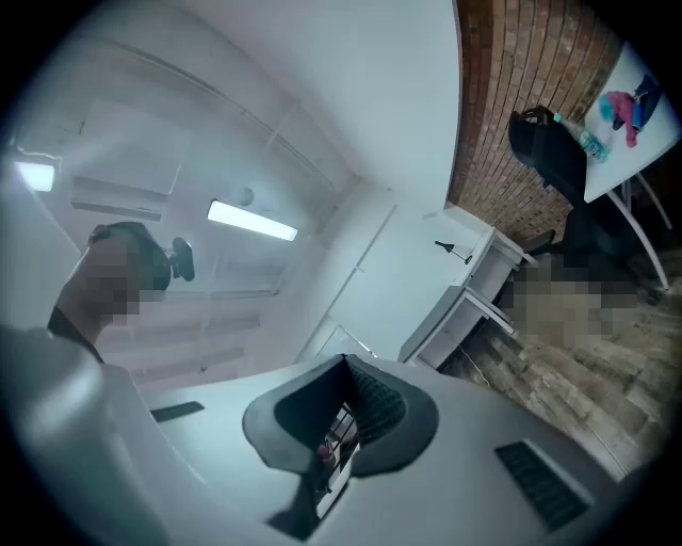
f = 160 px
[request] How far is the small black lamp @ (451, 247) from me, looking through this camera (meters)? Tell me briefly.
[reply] Looks like 1.75 metres.
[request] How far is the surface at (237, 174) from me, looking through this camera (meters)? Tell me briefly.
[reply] Looks like 1.30 metres.
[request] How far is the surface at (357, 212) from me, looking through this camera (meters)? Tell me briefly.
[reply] Looks like 2.53 metres.
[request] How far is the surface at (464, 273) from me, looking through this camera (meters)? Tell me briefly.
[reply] Looks like 1.57 metres.
